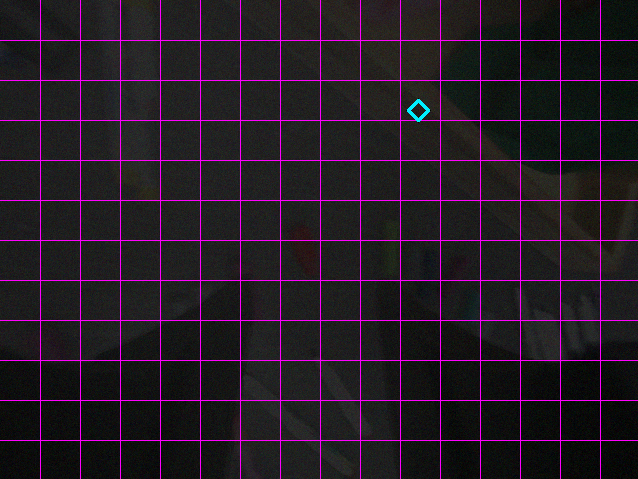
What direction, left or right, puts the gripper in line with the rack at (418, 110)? Easy: right.
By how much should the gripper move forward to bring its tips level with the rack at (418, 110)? 151 mm.
